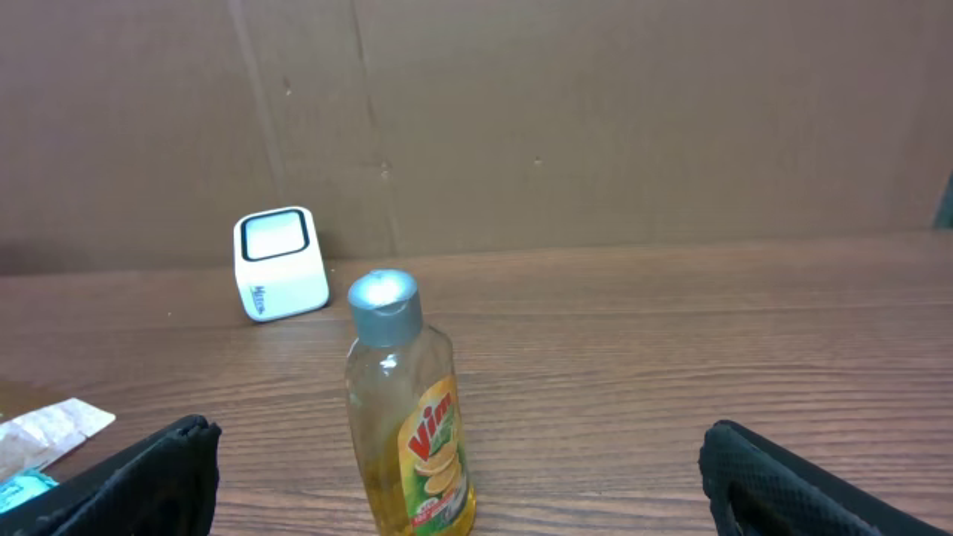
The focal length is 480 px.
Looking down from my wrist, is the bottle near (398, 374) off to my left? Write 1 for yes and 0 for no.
1
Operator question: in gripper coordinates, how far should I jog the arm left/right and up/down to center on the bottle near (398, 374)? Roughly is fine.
Left by 0.03 m; down by 0.07 m.
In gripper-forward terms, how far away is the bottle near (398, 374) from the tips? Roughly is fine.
Approx. 0.11 m.
